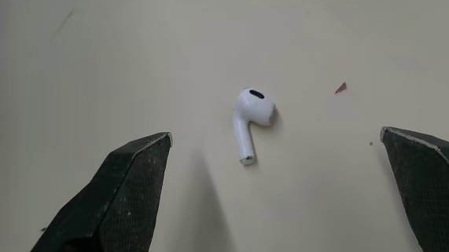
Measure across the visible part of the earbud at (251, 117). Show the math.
Actual size ≈ 2.7 cm
Edges: (239, 151), (261, 92)
Apparent size = √((261 - 239)² + (151 - 92)²) = 63 px
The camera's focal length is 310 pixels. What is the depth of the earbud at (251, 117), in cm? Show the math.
Depth = focal length · actual size / apparent size = 310 · 2.7 / 63 = 13.3 cm
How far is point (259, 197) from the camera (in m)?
0.117
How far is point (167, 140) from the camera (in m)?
0.100
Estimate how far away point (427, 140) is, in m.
0.082
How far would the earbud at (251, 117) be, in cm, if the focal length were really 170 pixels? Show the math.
Depth = focal length · actual size / apparent size = 170 · 2.7 / 63 = 7.3 cm
